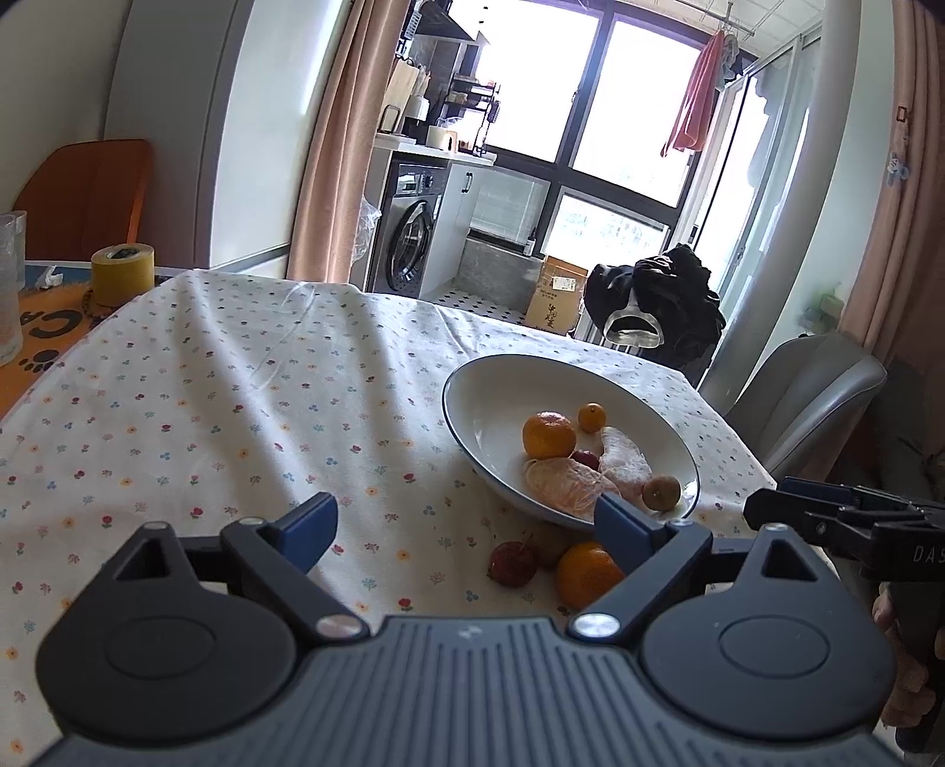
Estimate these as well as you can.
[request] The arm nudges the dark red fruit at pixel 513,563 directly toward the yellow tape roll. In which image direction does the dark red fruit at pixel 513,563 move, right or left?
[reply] left
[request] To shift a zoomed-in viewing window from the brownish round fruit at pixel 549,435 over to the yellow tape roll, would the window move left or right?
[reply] left
